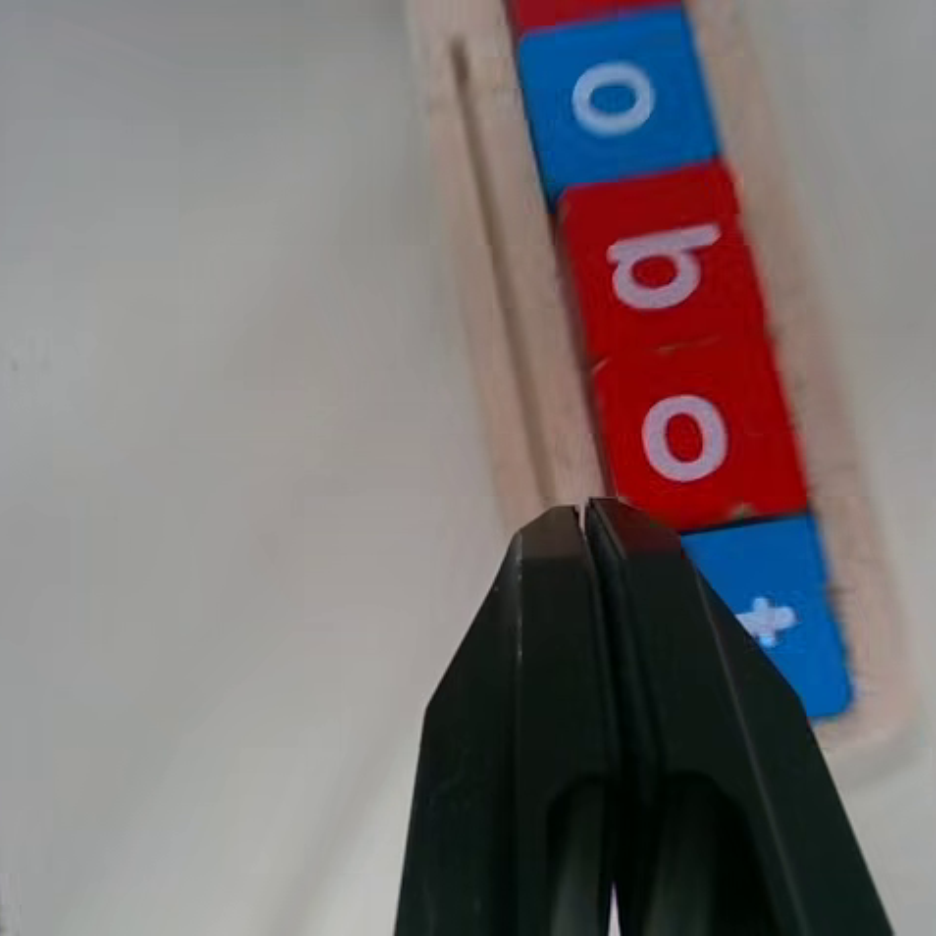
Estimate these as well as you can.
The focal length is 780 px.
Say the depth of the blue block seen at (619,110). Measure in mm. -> I'd say 128 millimetres.
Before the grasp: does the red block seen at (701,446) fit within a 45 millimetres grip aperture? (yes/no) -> Yes
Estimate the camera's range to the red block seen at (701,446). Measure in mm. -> 121 millimetres, roughly.
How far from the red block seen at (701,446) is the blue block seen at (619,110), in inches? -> That's roughly 2.3 inches.
